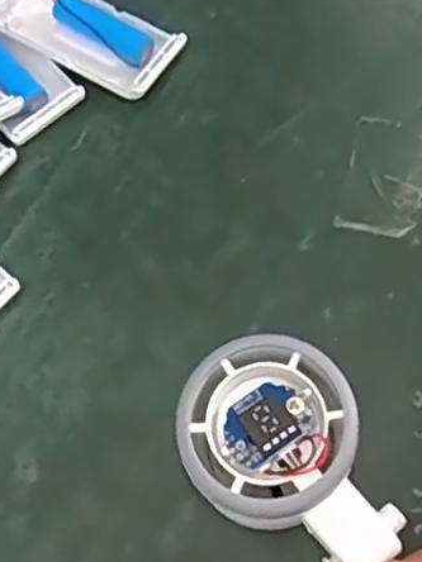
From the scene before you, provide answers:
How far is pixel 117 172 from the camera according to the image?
0.358 metres

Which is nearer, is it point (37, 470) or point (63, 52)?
point (37, 470)

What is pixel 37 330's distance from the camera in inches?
13.19

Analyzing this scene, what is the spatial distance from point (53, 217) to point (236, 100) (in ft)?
0.319

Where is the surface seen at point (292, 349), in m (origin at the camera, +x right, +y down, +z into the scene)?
(0.027, 0.023, 0.271)

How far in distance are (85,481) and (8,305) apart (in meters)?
0.080

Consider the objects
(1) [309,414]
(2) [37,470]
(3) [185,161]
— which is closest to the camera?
(1) [309,414]

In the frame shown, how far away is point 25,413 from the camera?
1.062ft

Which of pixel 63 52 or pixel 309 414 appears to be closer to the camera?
pixel 309 414

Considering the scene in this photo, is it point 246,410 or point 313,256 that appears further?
point 313,256

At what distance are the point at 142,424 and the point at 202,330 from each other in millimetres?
44

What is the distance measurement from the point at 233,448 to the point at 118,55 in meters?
0.192

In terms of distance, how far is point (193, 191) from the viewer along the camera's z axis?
0.352 meters

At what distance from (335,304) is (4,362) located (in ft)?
0.448

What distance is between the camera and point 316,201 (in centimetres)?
34.5

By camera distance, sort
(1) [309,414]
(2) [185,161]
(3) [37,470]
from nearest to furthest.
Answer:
(1) [309,414] < (3) [37,470] < (2) [185,161]

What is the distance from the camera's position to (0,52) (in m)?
0.373

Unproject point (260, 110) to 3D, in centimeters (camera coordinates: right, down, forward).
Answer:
(2.2, -7.7, 36.3)

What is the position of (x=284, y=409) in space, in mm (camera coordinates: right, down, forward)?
(24, 42, 268)

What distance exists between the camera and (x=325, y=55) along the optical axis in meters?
0.370

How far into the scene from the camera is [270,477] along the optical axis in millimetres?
260

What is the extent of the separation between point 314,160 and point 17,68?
0.469 feet

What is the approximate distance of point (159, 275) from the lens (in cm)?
33.9
